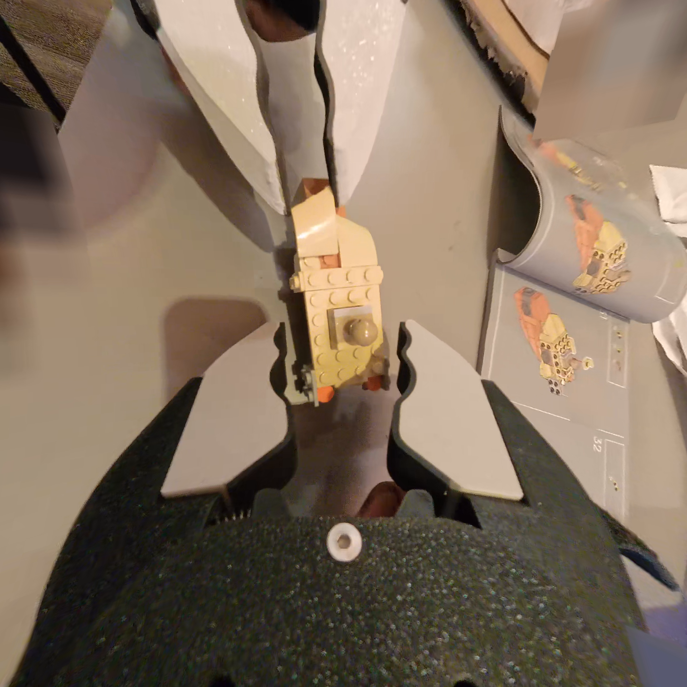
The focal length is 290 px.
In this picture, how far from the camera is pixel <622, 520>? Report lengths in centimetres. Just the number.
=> 18.9
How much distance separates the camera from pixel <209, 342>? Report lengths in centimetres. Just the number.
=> 14.4
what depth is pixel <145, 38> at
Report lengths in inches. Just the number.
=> 6.4
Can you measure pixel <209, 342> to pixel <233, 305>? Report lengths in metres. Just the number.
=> 0.023
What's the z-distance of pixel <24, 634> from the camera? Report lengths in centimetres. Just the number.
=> 10.8
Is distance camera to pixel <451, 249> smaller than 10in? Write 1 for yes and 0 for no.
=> 1
